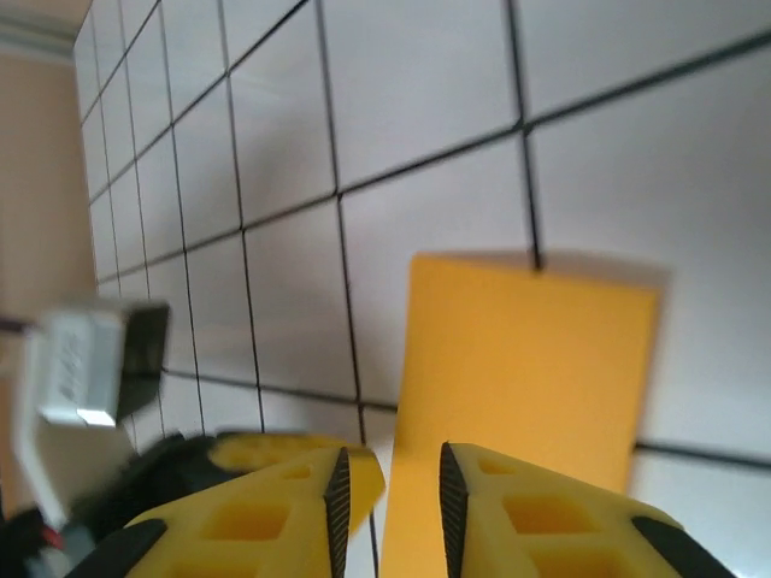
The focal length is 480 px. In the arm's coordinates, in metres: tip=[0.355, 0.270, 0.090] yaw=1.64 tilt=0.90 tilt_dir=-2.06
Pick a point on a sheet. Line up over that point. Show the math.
Sheet: pixel (524, 363)
Spot straight below the gripper: (583, 395)
Gap right in the image ≈ -0.020 m
Gap up in the image ≈ 0.007 m
Image right, in the arm's axes = (cos(yaw), sin(yaw)) = (cos(1.64), sin(1.64)) = (-0.069, 0.998)
Image up, in the arm's axes = (-sin(yaw), cos(yaw)) = (-0.998, -0.069)
Move = gap right × image right + gap up × image up = -0.020 × (-0.069, 0.998) + 0.007 × (-0.998, -0.069) = (-0.006, -0.020) m
New position = tip + move = (0.355, 0.270) + (-0.006, -0.020) = (0.349, 0.250) m
Length of the move = √((-0.006)² + (-0.020)²) = 0.021 m
Lined up before the move (within 0.02 m)? 0.021 ≥ 0.02, so no
